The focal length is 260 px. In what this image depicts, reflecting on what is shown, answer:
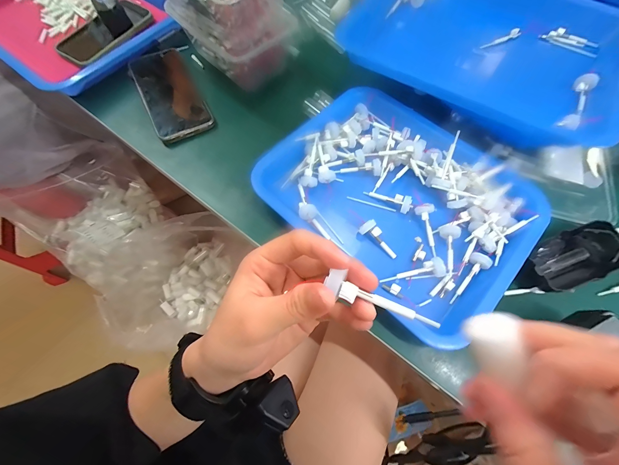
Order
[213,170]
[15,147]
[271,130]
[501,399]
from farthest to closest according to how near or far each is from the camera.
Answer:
[15,147]
[271,130]
[213,170]
[501,399]

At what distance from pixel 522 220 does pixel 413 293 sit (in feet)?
0.478

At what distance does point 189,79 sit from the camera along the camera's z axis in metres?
0.384

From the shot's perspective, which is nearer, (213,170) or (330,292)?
(330,292)

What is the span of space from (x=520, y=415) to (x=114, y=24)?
64.9cm

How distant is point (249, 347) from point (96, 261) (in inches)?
32.95

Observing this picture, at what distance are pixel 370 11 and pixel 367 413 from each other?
0.542m

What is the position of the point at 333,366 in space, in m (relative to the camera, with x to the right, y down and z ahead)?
(0.035, 0.197, 0.387)

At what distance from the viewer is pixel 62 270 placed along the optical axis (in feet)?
3.053

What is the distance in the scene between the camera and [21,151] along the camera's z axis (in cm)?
57.4

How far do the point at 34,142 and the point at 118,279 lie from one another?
1.284 feet

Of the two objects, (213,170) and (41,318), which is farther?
(41,318)

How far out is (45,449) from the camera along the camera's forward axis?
195 mm

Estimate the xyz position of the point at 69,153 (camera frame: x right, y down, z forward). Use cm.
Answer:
(-58.1, -19.2, 63.4)

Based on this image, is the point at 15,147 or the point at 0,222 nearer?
the point at 15,147

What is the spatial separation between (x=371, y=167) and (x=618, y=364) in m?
0.273

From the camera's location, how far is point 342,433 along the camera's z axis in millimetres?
347

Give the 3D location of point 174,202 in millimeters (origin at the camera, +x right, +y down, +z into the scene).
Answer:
(-552, -120, 1069)

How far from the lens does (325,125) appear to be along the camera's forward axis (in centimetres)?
33.9

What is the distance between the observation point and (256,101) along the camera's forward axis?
1.253 feet

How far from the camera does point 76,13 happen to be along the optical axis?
454mm

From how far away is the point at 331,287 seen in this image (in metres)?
0.137

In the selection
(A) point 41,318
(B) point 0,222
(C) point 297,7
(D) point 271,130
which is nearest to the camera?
(D) point 271,130
